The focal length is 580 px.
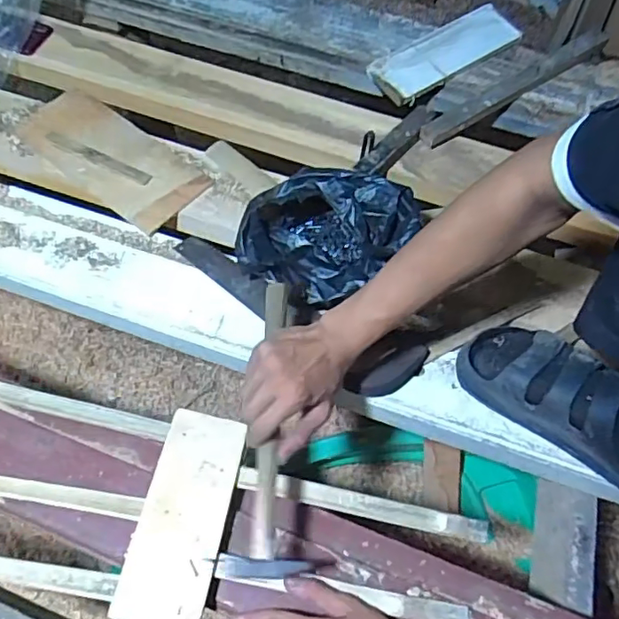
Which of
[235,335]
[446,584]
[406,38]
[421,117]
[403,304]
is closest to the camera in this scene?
[403,304]

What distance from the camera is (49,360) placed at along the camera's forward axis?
101.9cm

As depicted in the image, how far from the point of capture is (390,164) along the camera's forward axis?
2.832 ft

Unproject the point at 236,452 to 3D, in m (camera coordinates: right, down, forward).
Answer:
(-0.076, 0.149, 0.597)

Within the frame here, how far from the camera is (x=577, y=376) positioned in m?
0.60

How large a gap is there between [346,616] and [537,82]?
848 millimetres

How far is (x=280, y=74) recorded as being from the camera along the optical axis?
1018 millimetres

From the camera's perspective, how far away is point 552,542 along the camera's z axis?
68.5 cm

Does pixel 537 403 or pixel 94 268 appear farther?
pixel 94 268

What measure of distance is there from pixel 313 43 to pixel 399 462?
742 mm

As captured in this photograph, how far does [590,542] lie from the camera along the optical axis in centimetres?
64.4

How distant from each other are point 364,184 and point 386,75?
351mm

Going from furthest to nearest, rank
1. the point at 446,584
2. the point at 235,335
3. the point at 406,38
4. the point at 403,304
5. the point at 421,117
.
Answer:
the point at 406,38, the point at 421,117, the point at 235,335, the point at 446,584, the point at 403,304

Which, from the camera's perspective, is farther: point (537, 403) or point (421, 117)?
point (421, 117)

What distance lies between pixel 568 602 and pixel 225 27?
99.4 cm

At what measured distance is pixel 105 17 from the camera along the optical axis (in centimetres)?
107.1

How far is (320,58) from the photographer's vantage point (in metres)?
1.00

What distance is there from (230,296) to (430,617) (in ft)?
1.36

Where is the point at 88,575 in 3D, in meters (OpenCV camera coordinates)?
(-0.208, 0.250, 0.536)

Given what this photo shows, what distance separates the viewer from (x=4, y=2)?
923mm

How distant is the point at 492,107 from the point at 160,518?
2.540ft

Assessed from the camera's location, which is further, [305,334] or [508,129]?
[508,129]

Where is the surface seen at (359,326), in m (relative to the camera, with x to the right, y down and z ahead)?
(0.048, 0.016, 0.547)
